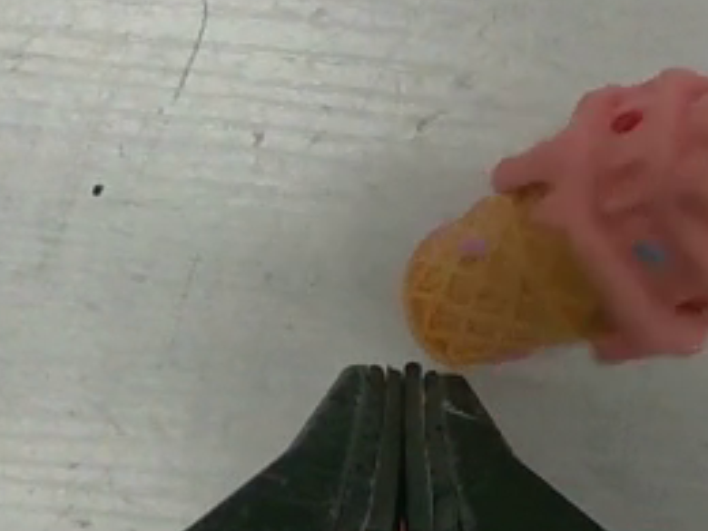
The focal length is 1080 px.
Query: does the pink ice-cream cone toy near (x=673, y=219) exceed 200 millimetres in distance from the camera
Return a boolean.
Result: false
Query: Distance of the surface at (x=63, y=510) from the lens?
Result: 185 millimetres
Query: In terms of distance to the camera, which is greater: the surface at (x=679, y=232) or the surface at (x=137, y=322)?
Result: the surface at (x=137, y=322)
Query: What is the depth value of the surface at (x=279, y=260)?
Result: 182 millimetres
